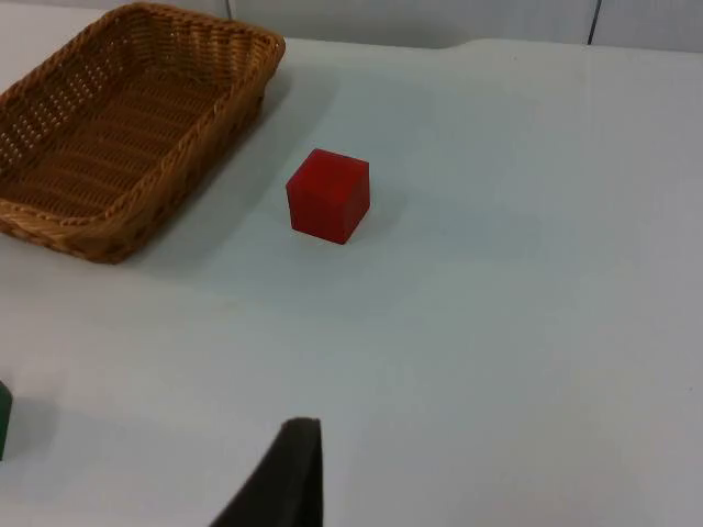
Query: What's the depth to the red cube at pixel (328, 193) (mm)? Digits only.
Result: 504
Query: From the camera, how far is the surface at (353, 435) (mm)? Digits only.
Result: 425
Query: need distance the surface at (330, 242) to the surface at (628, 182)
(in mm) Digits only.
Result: 257
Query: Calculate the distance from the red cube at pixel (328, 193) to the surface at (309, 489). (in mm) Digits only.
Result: 422
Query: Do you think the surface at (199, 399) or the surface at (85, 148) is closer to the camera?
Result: surface at (199, 399)
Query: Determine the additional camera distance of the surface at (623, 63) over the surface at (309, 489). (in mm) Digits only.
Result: 589
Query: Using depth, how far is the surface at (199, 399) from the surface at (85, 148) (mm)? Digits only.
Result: 292
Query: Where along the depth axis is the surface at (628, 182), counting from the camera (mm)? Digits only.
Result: 567
